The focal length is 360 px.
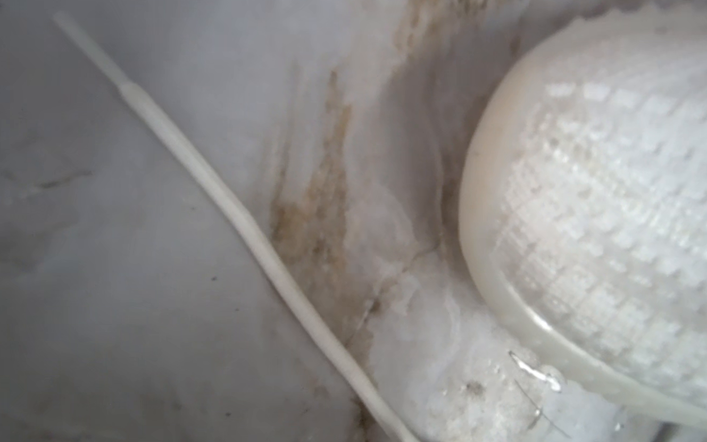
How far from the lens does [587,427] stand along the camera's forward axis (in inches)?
3.68

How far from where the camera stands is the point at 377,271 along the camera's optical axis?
9.5cm

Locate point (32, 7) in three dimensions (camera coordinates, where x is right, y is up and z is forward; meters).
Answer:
(-0.071, 0.044, 0.096)

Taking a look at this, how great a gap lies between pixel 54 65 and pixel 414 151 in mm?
85

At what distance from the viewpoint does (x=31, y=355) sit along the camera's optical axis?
0.10 metres

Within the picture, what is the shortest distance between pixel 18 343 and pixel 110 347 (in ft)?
0.07

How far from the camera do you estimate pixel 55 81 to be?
0.315 feet

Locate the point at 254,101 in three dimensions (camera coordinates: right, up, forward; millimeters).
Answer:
(-24, 27, 95)

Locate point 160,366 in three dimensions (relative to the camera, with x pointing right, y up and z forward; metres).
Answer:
(-0.049, -0.036, 0.096)

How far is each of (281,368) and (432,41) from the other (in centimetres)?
8.8

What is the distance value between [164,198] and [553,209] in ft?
0.30

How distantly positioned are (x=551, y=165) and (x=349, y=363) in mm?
67

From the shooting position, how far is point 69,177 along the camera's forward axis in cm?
9.6

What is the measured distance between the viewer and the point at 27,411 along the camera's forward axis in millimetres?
97

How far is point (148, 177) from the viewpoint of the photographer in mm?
96

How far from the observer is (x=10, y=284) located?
97mm

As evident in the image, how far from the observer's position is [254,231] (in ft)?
0.31

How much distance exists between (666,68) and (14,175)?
145 mm
